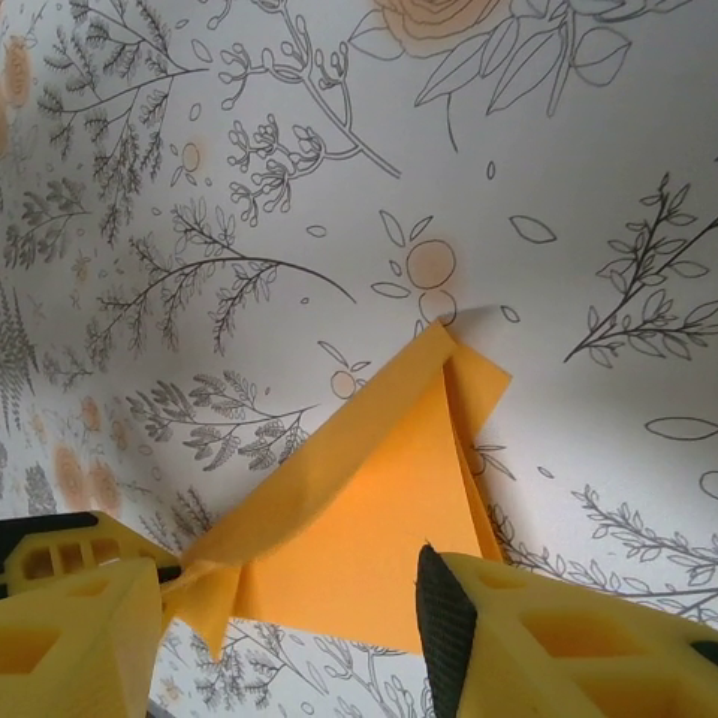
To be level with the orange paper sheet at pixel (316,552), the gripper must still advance 6.7 cm.
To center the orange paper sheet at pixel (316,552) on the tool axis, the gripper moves 0.9 cm right and 5.7 cm down.
